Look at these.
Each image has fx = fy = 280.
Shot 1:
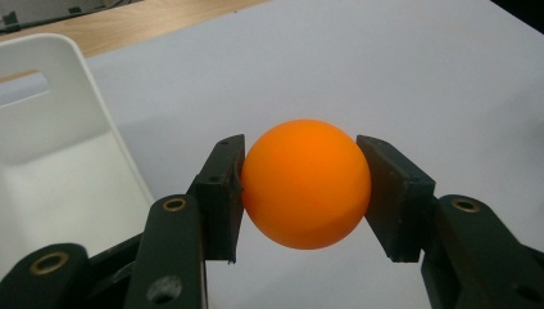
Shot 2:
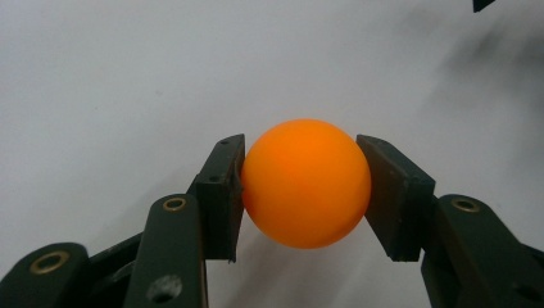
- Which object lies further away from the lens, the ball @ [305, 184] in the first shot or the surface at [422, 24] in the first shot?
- The more distant is the surface at [422, 24] in the first shot.
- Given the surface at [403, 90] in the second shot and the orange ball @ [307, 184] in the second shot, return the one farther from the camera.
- It would be the surface at [403, 90] in the second shot.
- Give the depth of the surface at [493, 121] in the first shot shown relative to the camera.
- Roughly 327 mm from the viewpoint.
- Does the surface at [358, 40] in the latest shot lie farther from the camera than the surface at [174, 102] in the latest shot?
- Yes.
